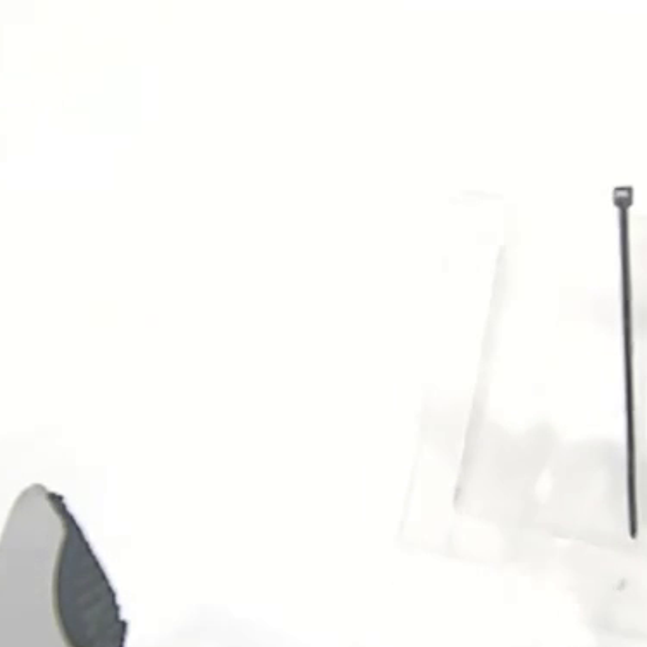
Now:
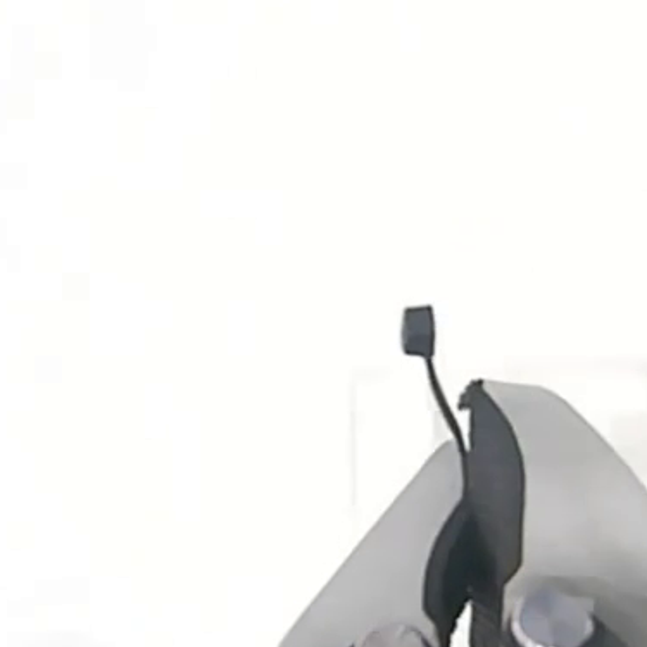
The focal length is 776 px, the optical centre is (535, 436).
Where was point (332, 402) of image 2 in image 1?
[396, 232]
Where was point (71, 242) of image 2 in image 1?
[123, 13]
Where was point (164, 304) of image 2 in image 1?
[225, 101]
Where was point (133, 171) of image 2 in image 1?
out of view
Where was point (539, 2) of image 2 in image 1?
out of view
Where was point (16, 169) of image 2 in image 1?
out of view
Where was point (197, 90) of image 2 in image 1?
out of view
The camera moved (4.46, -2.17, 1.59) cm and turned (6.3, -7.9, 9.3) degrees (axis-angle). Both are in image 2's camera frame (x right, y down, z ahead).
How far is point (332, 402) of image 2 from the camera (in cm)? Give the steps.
In image 1: (396, 232)
Lens distortion: small
Corrected for the turn = (396, 232) rotated by (-6.3, 7.9, -9.3) degrees = (483, 339)
Parallax in x = 483 - 332 = 151 px
Pixels from centre = 483 - 535 = -52 px
Depth = (focal length × move right - pixels from centre × move ahead) / parallax = (776 × 4.46 - (-52) × 1.59) / 151 = (3460.96 - (-82.68)) / 151 = 3543.64 / 151 = 23.5 cm
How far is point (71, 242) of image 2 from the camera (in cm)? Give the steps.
In image 1: (123, 13)
Lens distortion: small
Corrected for the turn = (123, 13) rotated by (-6.3, 7.9, -9.3) degrees = (218, 195)
Parallax in x = 218 - 71 = 147 px
Pixels from centre = 218 - 535 = -317 px
Depth = (focal length × move right - pixels from centre × move ahead) / parallax = (776 × 4.46 - (-317) × 1.59) / 147 = (3460.96 - (-504.03)) / 147 = 3964.99 / 147 = 27.0 cm
